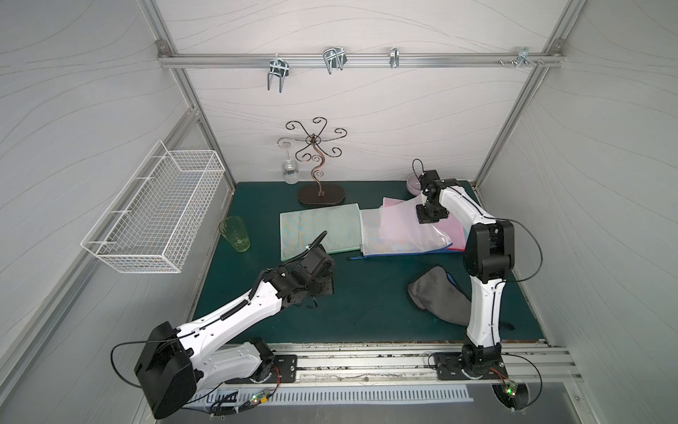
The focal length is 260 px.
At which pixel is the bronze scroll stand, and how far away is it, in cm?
(318, 194), 117.7 cm
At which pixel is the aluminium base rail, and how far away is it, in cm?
(340, 364), 76.5 cm
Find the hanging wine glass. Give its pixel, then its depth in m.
(290, 167), 0.980 m
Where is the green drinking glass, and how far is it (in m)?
(233, 228), 0.963 m
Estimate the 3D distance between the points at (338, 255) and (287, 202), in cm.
36.5
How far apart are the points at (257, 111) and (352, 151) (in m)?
0.42
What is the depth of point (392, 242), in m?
1.01
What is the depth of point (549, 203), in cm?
84.0
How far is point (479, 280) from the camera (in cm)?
60.1
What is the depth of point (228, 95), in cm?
93.6
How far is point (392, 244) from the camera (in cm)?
101.1
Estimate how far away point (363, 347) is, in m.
0.81
